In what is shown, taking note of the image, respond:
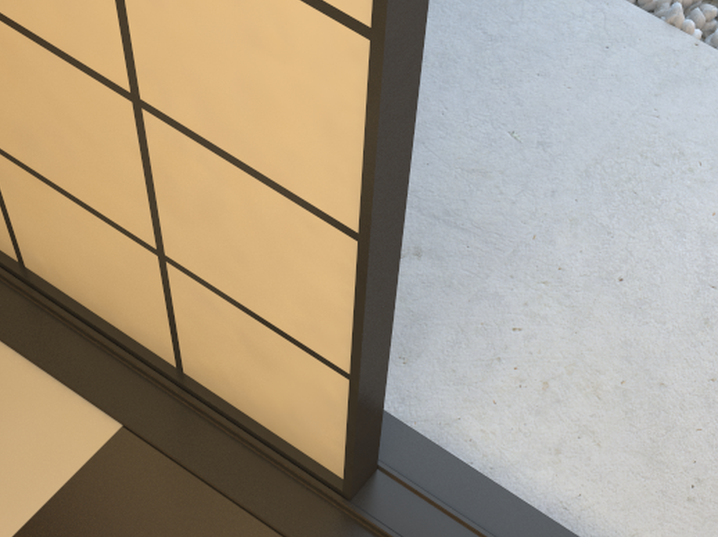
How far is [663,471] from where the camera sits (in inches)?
73.9

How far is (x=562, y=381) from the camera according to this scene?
1973mm

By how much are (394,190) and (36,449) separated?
770 millimetres

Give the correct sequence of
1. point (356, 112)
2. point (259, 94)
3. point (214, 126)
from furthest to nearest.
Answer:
point (214, 126), point (259, 94), point (356, 112)

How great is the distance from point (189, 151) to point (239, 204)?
74mm

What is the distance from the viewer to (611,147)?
229 centimetres

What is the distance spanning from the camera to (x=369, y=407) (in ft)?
4.94

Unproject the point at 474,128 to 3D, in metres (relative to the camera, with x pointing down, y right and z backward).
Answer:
(-0.25, 0.21, -2.30)

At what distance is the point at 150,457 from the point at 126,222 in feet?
1.15

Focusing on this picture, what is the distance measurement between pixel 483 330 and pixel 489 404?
0.48 ft

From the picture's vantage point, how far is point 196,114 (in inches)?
51.1

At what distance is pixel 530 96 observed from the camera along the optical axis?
236 cm

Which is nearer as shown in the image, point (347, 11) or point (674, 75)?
point (347, 11)

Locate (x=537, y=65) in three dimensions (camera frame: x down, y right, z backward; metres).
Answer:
(-0.38, 0.34, -2.41)

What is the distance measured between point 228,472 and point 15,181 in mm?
473

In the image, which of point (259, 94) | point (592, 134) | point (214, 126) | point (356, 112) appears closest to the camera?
point (356, 112)

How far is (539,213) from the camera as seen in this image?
7.17ft

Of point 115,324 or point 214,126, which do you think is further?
point 115,324

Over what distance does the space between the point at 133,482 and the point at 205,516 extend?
11 centimetres

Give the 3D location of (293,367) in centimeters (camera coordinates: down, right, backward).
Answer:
(12, -8, -154)

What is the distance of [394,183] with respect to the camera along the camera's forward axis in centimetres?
119

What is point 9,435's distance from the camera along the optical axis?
1721 millimetres

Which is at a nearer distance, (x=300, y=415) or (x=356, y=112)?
(x=356, y=112)
